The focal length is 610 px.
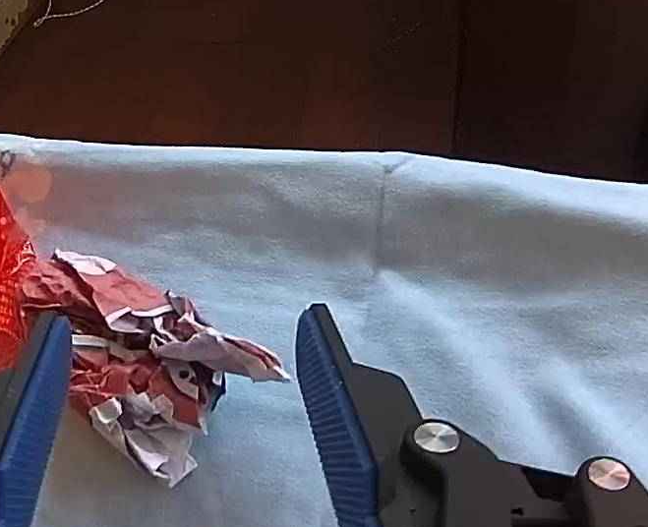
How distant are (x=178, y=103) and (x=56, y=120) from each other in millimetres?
231

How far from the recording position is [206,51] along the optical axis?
102.7 centimetres

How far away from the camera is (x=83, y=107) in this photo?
986 millimetres

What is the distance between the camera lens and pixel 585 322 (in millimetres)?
172

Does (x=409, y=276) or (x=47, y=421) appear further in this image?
(x=409, y=276)

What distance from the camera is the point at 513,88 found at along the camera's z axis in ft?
1.536

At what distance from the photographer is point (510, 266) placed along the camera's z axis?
18.2cm

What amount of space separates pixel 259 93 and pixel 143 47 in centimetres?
28.8

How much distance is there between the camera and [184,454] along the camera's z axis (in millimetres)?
158

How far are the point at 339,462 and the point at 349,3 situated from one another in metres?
1.099

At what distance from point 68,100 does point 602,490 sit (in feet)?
3.592

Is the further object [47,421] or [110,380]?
[110,380]

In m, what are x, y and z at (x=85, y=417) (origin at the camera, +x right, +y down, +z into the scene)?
(-0.070, 0.049, 0.171)

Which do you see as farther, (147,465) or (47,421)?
(147,465)

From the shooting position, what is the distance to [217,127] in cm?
92.4

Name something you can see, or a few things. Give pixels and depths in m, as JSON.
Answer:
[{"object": "crumpled wrapper", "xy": [150, 364], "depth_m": 0.159}, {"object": "table", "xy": [525, 305], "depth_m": 0.178}]

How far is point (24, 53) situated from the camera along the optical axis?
110.2 centimetres

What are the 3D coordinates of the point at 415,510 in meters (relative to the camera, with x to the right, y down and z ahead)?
(0.014, 0.034, 0.079)
